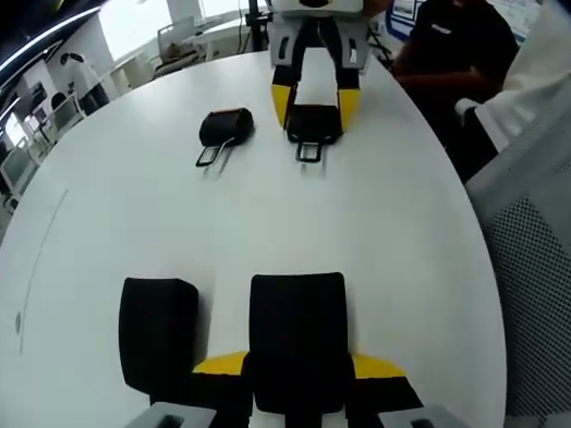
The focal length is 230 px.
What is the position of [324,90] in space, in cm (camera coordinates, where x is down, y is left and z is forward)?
(-17.3, -5.1, 28.5)

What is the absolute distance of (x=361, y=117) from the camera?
0.241 metres

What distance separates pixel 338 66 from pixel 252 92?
0.152 meters

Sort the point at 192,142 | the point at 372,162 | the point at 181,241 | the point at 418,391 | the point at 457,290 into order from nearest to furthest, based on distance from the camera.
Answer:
the point at 418,391, the point at 457,290, the point at 181,241, the point at 372,162, the point at 192,142

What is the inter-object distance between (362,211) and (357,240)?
0.025 meters

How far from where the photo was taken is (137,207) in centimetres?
19.4

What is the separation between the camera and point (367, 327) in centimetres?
11.8

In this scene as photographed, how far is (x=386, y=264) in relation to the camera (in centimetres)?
14.0

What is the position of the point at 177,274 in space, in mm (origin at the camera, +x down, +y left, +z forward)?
(42, 79, 150)

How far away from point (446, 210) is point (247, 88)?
12.10 inches

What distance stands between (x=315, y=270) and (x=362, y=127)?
0.168 meters

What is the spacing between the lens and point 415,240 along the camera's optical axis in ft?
0.484

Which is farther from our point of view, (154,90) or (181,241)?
(154,90)

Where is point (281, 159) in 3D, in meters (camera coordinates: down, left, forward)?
(-0.049, 0.004, 0.205)

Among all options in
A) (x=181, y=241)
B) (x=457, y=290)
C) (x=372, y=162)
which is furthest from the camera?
(x=372, y=162)

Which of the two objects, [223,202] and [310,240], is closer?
[310,240]

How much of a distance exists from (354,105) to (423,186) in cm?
10.0

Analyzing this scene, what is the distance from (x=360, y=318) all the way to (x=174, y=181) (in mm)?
199

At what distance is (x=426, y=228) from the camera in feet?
0.499

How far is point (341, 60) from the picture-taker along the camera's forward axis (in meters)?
0.185

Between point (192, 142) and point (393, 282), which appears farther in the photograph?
point (192, 142)

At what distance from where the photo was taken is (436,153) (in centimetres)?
20.1

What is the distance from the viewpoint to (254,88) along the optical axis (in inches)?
12.17
